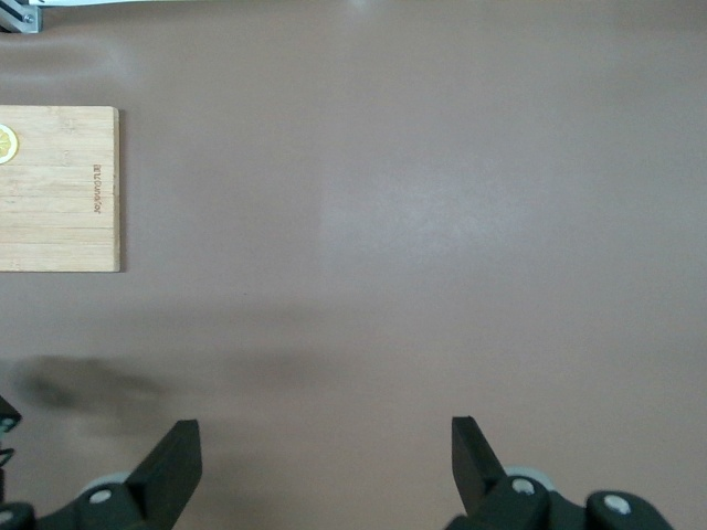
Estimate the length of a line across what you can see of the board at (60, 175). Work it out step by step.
Real size ≈ 23.6 cm
Endpoints: (60, 106), (60, 271)
Size in the image = 271 - 106 = 165 px
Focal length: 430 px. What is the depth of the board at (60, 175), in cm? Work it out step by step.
Distance = focal length * real size / size in the image = 430 * 23.6 / 165 = 61.5 cm
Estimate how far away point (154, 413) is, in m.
0.636
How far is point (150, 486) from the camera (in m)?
0.114
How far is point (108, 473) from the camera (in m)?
0.638
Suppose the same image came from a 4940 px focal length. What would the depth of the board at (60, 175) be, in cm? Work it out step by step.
Distance = focal length * real size / size in the image = 4940 * 23.6 / 165 = 706.6 cm
